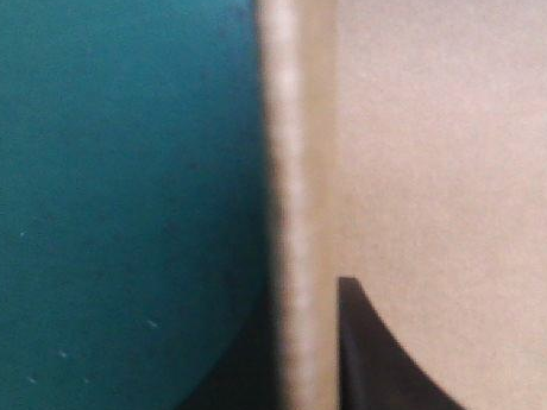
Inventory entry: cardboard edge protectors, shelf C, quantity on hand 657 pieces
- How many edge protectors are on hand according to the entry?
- The entry lists 657 pieces on hand.
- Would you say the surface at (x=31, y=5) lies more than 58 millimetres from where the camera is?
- Yes
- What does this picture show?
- It is a blurry close-up of a tan upright strip between a teal surface on the left and a pale beige one on the right, with a dark pointed shape at the bottom.
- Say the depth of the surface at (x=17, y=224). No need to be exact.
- Around 141 millimetres
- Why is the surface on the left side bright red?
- It isn't red; it's teal.
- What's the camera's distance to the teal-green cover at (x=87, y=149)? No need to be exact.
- Around 140 millimetres
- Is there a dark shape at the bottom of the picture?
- Yes, a dark shape can be seen at the bottom.
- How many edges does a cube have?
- A cube has 12 edges.
